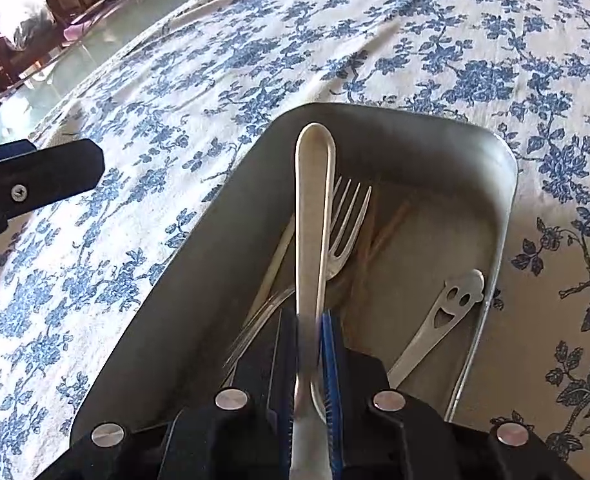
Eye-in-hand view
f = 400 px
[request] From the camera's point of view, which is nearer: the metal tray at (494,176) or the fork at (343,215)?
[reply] the metal tray
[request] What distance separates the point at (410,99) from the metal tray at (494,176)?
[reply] 12.4 cm
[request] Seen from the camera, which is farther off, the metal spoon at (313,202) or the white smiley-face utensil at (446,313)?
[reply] the white smiley-face utensil
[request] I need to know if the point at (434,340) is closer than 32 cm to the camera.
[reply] yes
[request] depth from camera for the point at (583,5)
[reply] 30.8 cm
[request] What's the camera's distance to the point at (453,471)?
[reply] 5.8 cm
